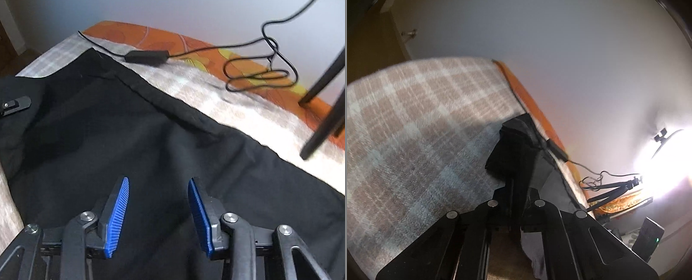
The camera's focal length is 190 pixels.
Of the orange sheet at pixel column 154, row 35 and the surface at column 127, row 279, the camera is closer to the surface at column 127, row 279.
The camera is separated from the adapter at pixel column 148, row 56 by 245 mm.
The surface at column 164, row 1 sits deeper in the scene than the surface at column 258, row 209, by 130 mm.
The surface at column 268, row 34 is at a depth of 209 mm.
The surface at column 41, row 99 is at a depth of 216 mm.
Measured from the camera, the closer of the surface at column 38, row 169 and the surface at column 43, row 106 is the surface at column 38, row 169.
Between the surface at column 258, row 209 and the orange sheet at pixel column 154, row 35, the distance is 312 mm.
